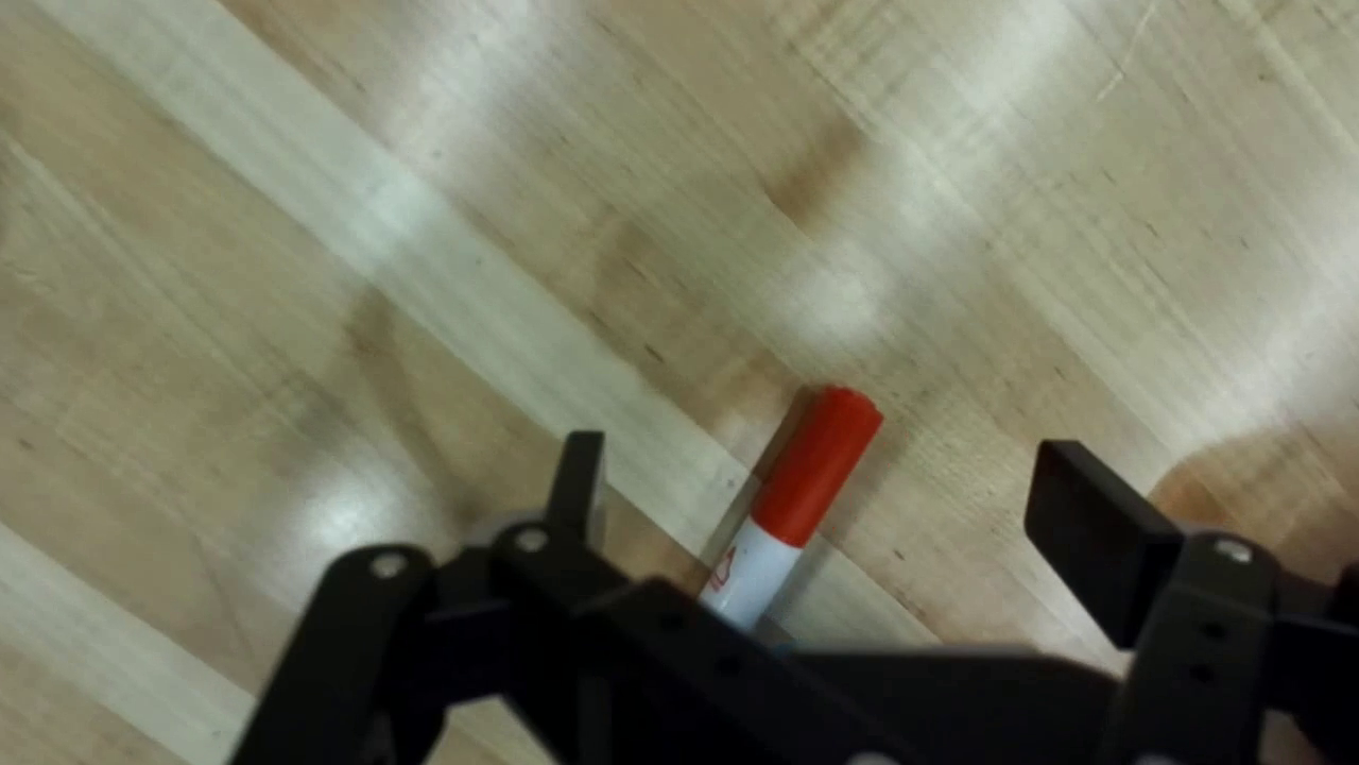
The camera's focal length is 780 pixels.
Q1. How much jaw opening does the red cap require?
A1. approx. 1.7 centimeters

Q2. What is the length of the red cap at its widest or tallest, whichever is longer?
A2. approx. 4.2 centimeters

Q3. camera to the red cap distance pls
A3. approx. 19.2 centimeters

